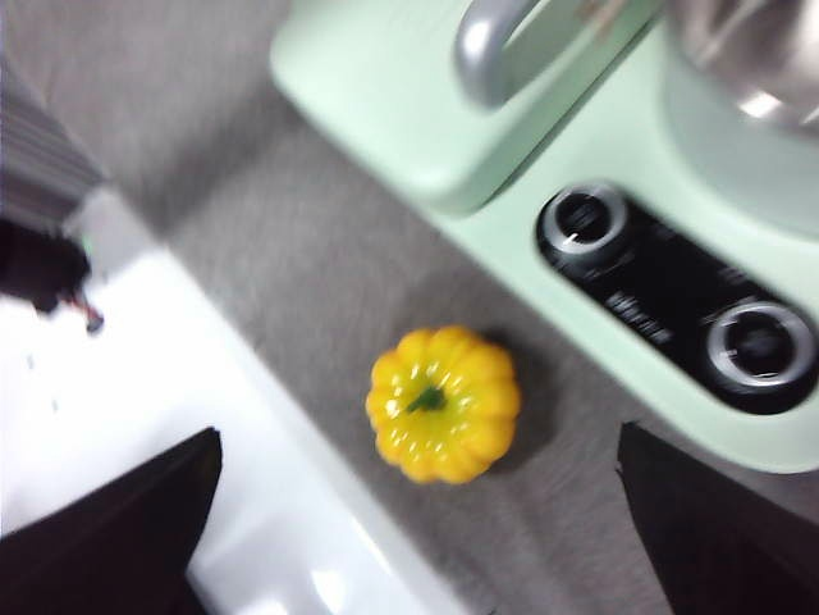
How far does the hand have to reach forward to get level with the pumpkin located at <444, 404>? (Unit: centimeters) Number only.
14.1
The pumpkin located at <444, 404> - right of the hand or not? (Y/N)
Y.
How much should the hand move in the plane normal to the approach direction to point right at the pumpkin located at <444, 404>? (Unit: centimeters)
right by 1.2; down by 7.5
